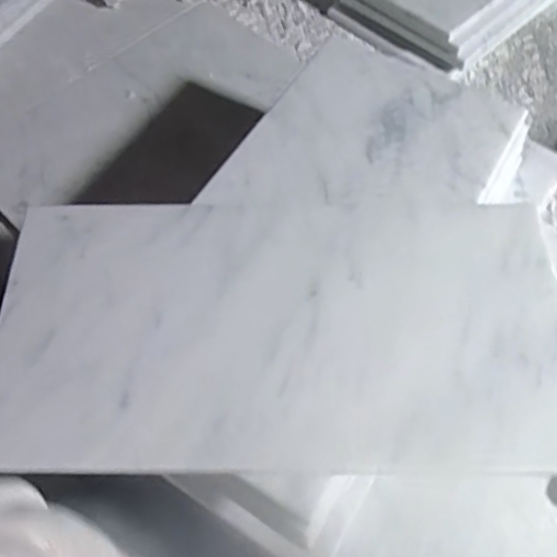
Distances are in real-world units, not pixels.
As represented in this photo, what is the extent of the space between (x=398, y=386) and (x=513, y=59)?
0.445 meters

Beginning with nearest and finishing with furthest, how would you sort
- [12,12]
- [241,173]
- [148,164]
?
[241,173] < [148,164] < [12,12]

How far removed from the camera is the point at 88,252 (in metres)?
0.369

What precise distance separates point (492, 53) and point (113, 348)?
49.5 cm

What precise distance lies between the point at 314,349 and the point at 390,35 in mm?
397

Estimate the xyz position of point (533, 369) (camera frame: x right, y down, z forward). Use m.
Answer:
(0.129, 0.044, 0.338)

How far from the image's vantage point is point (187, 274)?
362 mm

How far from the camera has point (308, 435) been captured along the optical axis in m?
0.319

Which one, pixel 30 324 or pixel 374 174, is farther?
pixel 374 174

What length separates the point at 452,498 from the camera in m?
0.418

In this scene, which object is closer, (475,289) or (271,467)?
(271,467)

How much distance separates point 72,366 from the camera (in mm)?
335

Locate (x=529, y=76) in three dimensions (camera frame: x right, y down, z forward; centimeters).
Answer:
(24.4, -20.0, 62.2)

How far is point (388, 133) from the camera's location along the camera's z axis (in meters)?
0.425

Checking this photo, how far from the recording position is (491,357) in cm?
33.9

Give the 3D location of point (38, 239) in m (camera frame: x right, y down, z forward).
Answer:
(-0.141, -0.024, 0.369)

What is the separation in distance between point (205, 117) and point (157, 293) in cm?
27.6

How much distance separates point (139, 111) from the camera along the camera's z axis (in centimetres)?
58.4

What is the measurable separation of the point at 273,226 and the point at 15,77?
0.388 meters

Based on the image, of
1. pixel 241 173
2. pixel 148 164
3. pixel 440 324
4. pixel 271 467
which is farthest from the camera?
pixel 148 164

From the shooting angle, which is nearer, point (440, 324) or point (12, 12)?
point (440, 324)

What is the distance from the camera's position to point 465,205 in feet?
1.291

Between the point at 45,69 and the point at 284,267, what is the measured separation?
0.403m
